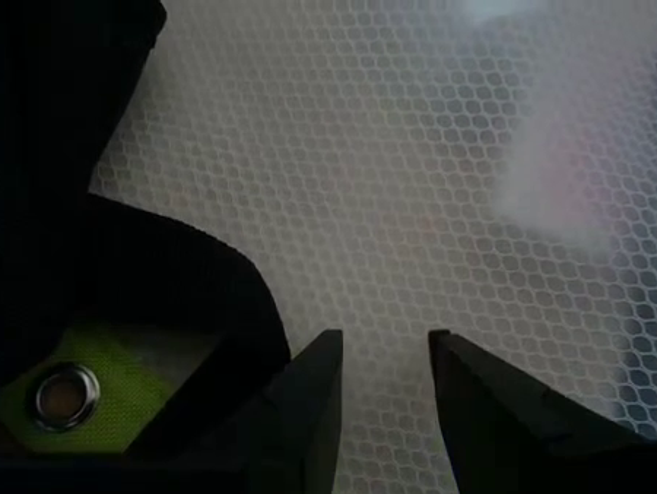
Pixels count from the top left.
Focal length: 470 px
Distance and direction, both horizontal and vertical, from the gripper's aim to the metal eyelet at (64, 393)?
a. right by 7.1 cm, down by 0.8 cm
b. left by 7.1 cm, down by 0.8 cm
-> b
